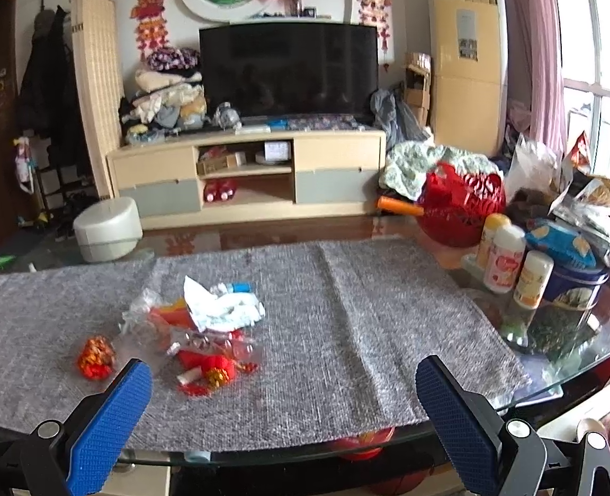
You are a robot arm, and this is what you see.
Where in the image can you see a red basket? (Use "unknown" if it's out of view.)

(463, 209)

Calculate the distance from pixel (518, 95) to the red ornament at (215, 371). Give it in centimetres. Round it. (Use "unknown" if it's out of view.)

219 cm.

